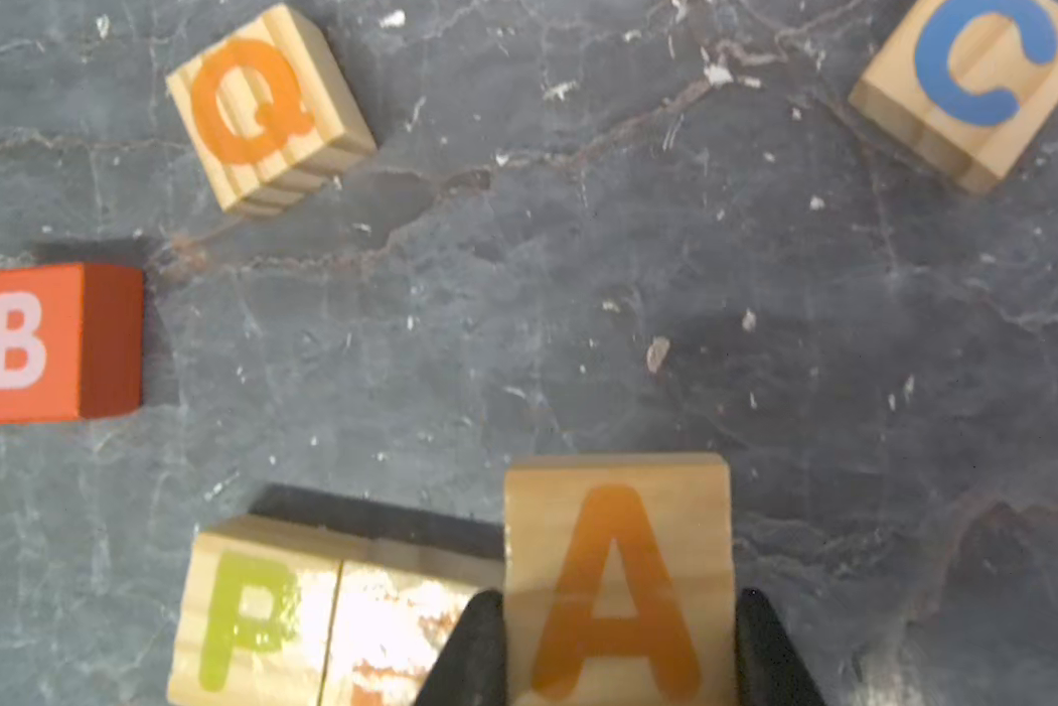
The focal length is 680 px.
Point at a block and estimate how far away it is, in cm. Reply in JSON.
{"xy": [620, 574], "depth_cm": 9.1}
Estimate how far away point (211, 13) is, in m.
0.157
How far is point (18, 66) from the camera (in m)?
0.161
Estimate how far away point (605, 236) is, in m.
0.141
